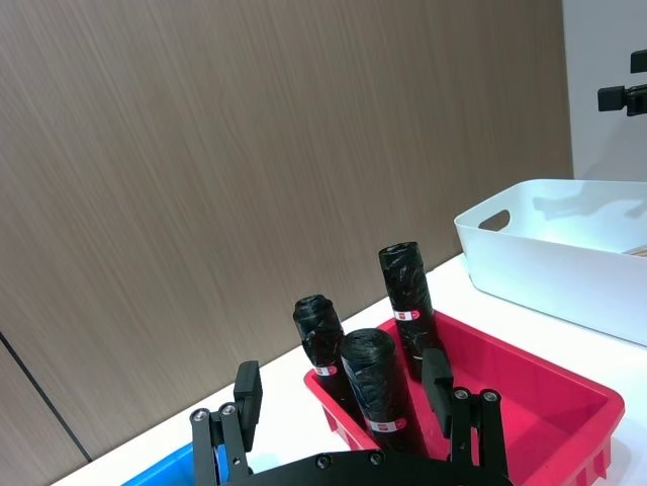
distance camera the spot at column 130, row 274
No need to be exact.
Answer: 50 centimetres
What is the direct line distance between the spot at column 331, row 140 and the spot at column 325, row 106? No need to be exact.
Answer: 5 centimetres
Please identify which of the spot at column 325, row 106 and the spot at column 72, row 139 is nearest the camera.
Answer: the spot at column 72, row 139
